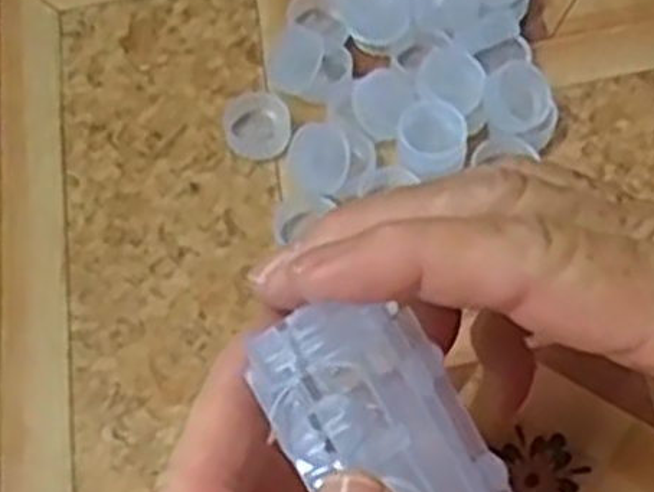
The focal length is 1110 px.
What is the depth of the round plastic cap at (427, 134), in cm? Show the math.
Edge pixels: (431, 98), (431, 178)
Real size ≈ 2.4 cm
Apparent size = 178 − 98 = 80 px
Depth = focal length × real size / apparent size = 1110 × 2.4 / 80 = 33.3 cm
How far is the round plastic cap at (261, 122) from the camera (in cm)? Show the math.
Edge pixels: (256, 91), (256, 162)
Real size ≈ 2.2 cm
Apparent size = 162 − 91 = 71 px
Depth = focal length × real size / apparent size = 1110 × 2.2 / 71 = 34.4 cm
